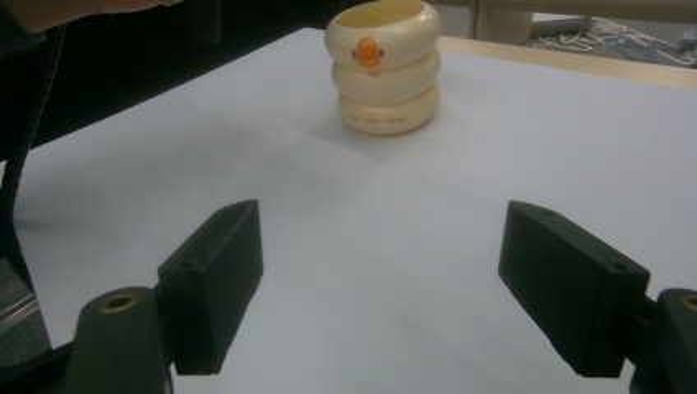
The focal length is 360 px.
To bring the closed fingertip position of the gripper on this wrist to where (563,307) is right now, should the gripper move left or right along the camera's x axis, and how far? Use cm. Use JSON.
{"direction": "right", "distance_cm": 3.8}

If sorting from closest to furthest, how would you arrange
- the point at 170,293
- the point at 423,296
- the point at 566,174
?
the point at 170,293 < the point at 423,296 < the point at 566,174

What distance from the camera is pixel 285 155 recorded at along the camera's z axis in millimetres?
346

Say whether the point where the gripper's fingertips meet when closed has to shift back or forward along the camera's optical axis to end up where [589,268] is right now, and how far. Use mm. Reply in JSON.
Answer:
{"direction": "back", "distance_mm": 42}

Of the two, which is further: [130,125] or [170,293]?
[130,125]

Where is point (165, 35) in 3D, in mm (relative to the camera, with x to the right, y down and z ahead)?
(-273, -242, 531)

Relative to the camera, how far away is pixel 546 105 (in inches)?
13.40

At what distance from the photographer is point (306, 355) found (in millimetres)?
195

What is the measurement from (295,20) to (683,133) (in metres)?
0.674

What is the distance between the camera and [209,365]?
0.228 feet

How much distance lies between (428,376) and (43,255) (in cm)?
31.4

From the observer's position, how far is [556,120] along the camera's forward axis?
12.59 inches

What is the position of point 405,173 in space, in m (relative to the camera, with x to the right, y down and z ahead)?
(0.048, -0.019, 0.297)

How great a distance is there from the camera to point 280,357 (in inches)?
7.76

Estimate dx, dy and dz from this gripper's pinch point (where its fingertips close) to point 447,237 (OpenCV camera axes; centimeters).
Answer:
(5.8, 2.1, 12.8)

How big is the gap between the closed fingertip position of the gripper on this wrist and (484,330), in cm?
12.0

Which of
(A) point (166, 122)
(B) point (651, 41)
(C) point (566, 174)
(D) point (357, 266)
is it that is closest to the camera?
(D) point (357, 266)

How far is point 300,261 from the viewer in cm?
24.5

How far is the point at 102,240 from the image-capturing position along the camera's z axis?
293mm

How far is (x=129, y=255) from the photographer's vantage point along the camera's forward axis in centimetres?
27.6

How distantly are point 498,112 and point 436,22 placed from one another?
0.108 meters

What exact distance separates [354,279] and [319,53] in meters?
0.404

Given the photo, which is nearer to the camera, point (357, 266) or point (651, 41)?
point (357, 266)

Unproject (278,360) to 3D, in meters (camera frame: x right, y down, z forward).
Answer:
(-0.038, 0.090, 0.196)

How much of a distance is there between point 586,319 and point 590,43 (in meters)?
2.315

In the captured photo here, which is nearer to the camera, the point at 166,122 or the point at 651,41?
the point at 166,122

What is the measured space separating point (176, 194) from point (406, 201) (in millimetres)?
207
